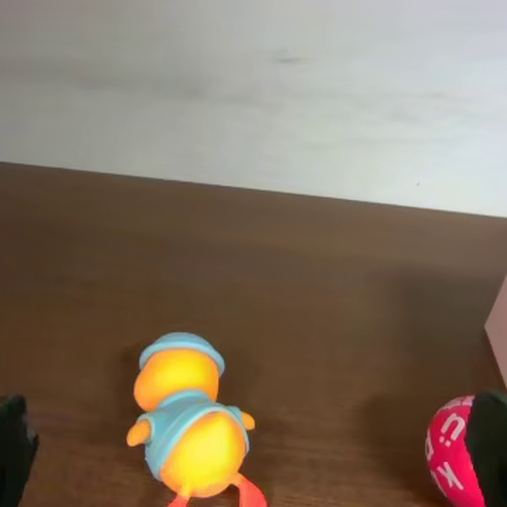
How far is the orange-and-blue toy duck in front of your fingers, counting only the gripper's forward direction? roughly 4 in
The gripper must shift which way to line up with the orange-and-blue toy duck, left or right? left
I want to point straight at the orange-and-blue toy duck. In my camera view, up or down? down
